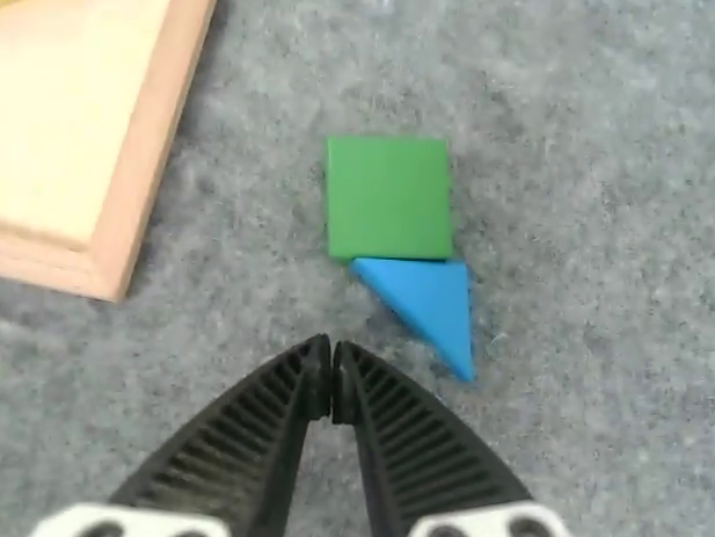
the spot at pixel (93, 95) camera distance: 5.6 in
true distance the spot at pixel (476, 285) to the green square at pixel (387, 197): 1.6 in
the green square at pixel (387, 197) camera range: 5.9 in
the spot at pixel (639, 176) or the light blue triangle at pixel (425, 303) farther away: The spot at pixel (639, 176)
the spot at pixel (84, 438) z-depth: 5.2 in
the spot at pixel (476, 285) distance from lens: 6.5 in
